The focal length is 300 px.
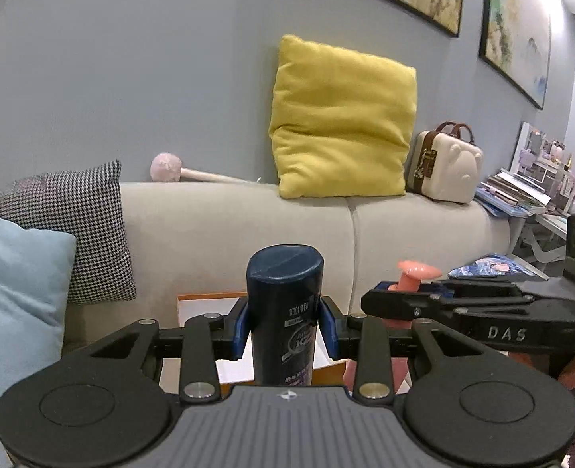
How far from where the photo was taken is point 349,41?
26.85 inches

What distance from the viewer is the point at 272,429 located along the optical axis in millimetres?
49

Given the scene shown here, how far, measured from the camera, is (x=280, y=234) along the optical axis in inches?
24.67

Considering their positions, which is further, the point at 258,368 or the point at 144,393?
the point at 258,368

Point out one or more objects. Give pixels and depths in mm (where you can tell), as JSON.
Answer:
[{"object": "small cream case", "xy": [446, 165], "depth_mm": 792}, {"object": "dark blue bottle", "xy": [285, 310], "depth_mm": 115}, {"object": "orange-edged white box", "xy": [207, 310]}, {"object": "yellow cushion", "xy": [339, 121], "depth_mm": 643}, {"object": "beige sofa", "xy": [406, 229], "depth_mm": 762}, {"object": "pink-headed wooden mallet", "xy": [174, 169], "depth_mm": 676}]

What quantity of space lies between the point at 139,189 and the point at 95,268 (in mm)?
186

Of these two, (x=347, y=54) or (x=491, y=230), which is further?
(x=491, y=230)

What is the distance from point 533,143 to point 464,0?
76.7 cm

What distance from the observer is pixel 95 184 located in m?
0.443

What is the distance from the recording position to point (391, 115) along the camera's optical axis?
26.72 inches

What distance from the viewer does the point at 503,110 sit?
0.968 meters

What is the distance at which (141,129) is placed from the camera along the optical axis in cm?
62.6

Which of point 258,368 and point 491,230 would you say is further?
point 491,230

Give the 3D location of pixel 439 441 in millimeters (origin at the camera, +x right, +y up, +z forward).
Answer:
(28, -39, 40)

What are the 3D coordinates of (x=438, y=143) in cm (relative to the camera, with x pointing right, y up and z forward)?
(45.3, 26.9, 78.8)

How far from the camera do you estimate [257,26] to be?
0.604 meters

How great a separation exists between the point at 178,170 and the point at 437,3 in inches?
37.59

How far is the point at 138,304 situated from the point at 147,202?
201mm
